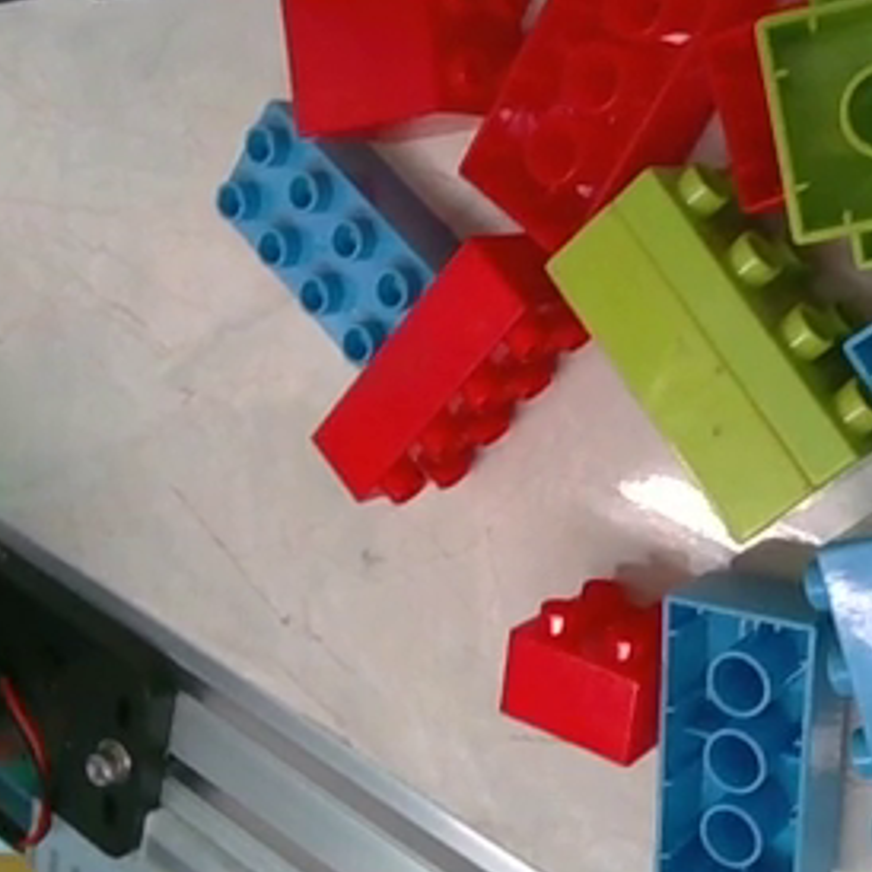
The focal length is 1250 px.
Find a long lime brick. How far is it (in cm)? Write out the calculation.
Position in the image: (727, 342)
Endpoints: (624, 189), (829, 485)
Span in the image = √((829 - 624)² + (485 - 189)²) = 360 px
Real span ≈ 6.3 cm
Depth = focal length · real span / span in the image = 1250 · 6.3 / 360 = 21.9 cm
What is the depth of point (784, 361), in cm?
21.3
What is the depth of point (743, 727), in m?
0.241
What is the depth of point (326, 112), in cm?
25.7
